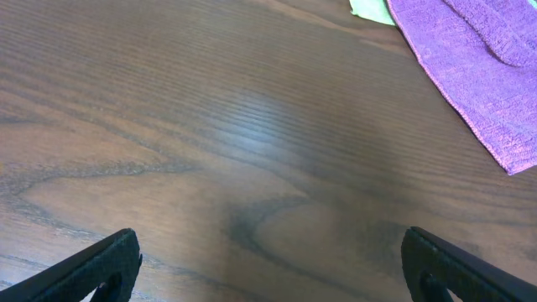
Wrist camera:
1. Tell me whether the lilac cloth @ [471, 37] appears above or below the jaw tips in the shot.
above
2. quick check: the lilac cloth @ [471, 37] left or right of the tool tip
right
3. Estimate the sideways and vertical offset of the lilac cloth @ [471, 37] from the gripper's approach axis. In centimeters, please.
right: 22.1 centimetres, up: 6.1 centimetres
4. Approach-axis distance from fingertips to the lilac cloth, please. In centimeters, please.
about 24.7 centimetres
